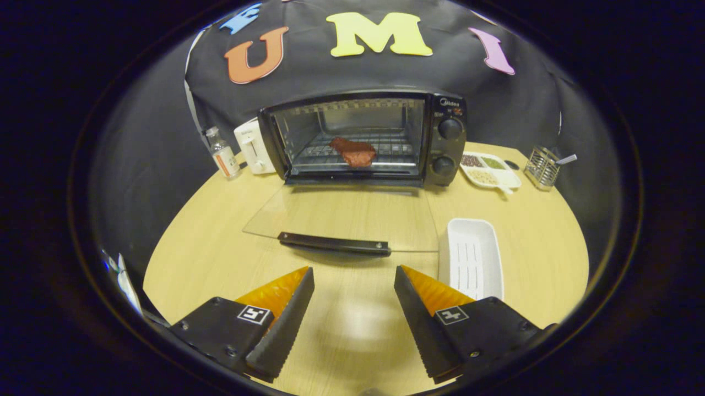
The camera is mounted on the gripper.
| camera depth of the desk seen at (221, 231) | 29.0 centimeters |
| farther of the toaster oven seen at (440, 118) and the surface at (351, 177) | The surface at (351, 177) |
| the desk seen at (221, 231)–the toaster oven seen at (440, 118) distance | 47.2 centimeters |
